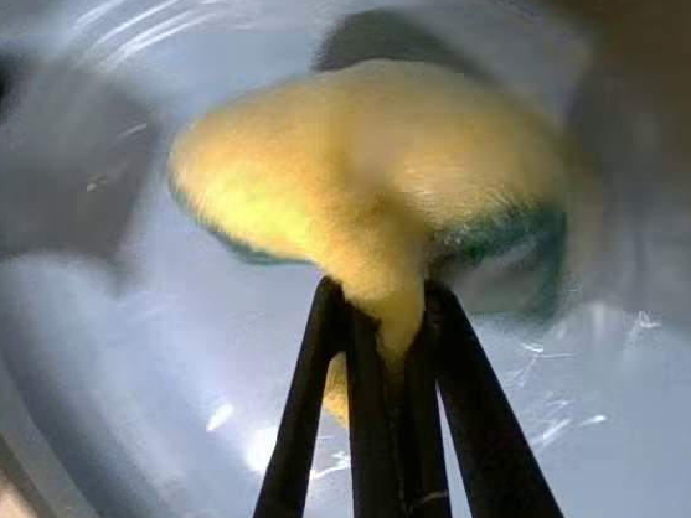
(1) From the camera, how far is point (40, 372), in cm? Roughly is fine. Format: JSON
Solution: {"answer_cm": 20}
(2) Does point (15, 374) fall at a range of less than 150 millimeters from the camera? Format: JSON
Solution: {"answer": false}
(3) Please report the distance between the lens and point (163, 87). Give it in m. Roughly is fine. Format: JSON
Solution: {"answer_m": 0.17}
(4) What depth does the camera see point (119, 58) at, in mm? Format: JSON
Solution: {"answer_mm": 162}
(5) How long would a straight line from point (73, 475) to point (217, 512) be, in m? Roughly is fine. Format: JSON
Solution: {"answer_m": 0.04}
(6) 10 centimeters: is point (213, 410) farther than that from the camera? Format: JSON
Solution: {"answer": true}
